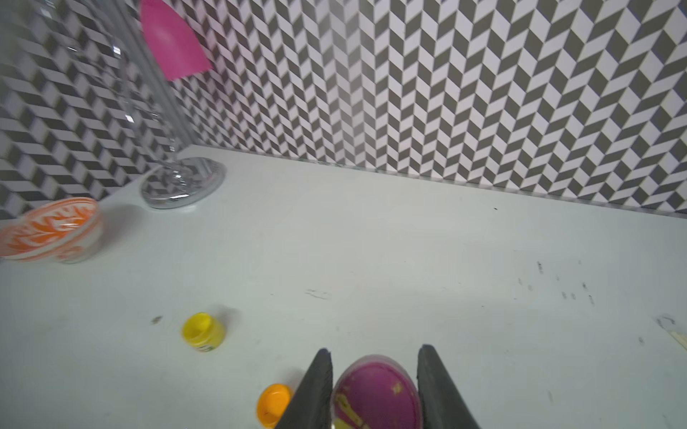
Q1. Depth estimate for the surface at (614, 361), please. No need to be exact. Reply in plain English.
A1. Somewhere near 27 cm.

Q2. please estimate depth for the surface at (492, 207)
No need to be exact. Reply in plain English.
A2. Roughly 45 cm.

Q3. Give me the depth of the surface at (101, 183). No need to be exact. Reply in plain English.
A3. Somewhere near 51 cm.

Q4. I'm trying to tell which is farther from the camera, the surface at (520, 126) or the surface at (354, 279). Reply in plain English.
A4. Farther: the surface at (520, 126)

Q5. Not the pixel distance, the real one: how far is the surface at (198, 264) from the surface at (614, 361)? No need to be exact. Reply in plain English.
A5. Somewhere around 55 cm.

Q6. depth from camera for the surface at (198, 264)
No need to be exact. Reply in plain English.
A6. Close to 37 cm.

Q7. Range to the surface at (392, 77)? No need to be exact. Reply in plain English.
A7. The depth is 41 cm.

